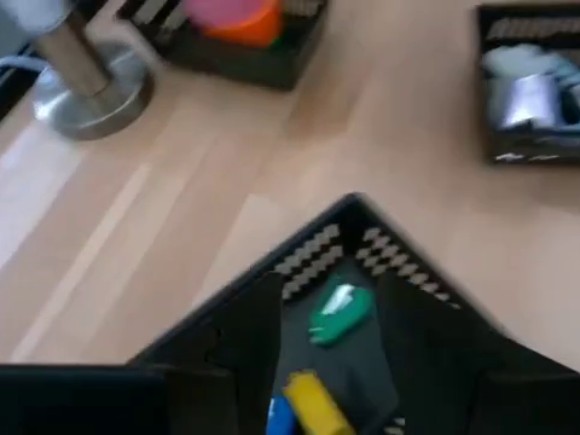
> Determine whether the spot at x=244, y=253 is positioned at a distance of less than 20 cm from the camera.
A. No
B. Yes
A
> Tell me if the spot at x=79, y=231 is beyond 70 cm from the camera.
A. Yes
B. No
B
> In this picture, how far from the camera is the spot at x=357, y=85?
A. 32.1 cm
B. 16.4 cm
A
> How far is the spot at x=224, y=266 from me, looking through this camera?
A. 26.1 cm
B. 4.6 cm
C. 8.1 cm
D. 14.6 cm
A
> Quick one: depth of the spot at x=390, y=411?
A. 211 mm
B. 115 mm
A
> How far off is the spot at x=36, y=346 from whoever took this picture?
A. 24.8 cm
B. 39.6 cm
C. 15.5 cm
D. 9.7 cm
A
